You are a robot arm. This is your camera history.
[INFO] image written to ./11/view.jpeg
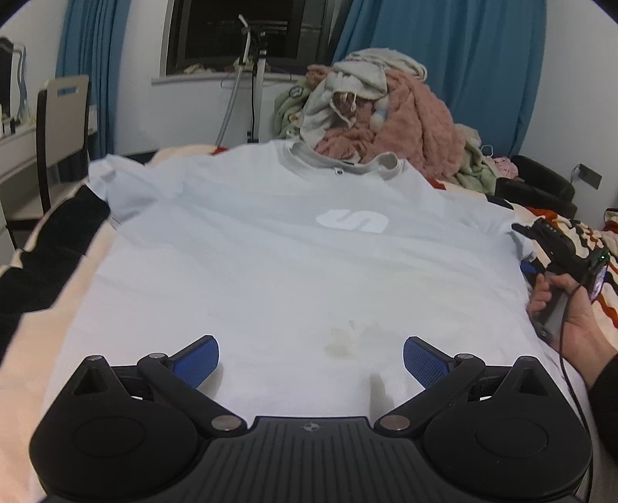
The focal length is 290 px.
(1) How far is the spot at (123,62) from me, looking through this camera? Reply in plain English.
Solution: Roughly 1.068m.
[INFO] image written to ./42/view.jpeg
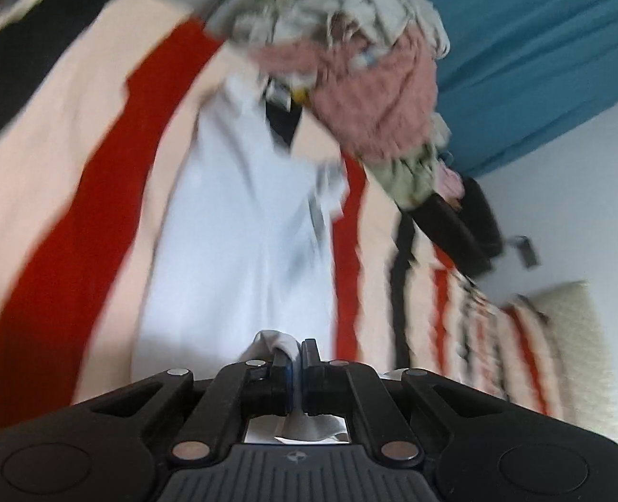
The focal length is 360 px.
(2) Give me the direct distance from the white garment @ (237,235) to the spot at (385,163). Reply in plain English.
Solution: Somewhere around 1.085m.
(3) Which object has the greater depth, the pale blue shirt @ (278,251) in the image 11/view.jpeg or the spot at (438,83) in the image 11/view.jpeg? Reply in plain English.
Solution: The spot at (438,83) in the image 11/view.jpeg is the more distant one.
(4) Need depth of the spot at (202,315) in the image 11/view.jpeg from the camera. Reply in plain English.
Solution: 0.221m, roughly.
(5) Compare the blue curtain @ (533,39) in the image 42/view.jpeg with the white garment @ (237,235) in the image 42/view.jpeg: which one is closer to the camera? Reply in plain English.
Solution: Should be the white garment.
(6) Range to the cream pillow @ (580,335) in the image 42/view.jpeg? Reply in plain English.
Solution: Somewhere near 1.221m.
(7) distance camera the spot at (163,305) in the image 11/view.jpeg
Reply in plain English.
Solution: It's roughly 0.218m from the lens.
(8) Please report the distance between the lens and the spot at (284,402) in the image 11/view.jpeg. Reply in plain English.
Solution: Approximately 0.175m.
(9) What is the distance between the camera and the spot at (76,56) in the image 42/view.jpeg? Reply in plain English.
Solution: Roughly 0.299m from the viewpoint.
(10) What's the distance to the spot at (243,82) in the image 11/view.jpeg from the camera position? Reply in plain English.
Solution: Roughly 1.165m from the viewpoint.
